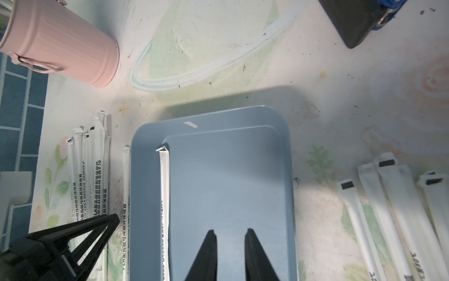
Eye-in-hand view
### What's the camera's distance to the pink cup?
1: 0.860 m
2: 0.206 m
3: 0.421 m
2

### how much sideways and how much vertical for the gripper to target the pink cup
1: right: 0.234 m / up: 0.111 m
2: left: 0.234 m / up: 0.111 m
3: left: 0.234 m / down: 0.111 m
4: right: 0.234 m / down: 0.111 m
2

